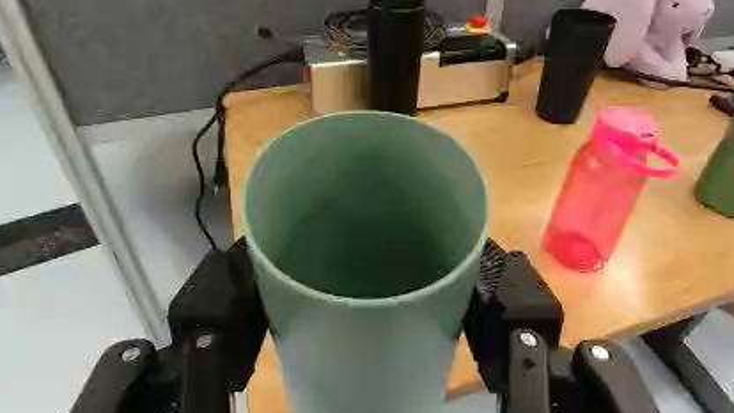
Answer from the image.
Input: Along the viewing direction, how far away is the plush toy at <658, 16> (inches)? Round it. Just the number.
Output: 30
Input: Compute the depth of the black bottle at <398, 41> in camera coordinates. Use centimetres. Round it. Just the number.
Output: 54
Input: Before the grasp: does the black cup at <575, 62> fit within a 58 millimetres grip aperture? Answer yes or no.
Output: No.
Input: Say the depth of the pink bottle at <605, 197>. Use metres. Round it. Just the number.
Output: 0.39
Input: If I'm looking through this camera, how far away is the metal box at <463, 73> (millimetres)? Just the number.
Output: 704
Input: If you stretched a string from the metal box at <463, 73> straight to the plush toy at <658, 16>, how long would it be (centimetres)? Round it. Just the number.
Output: 38
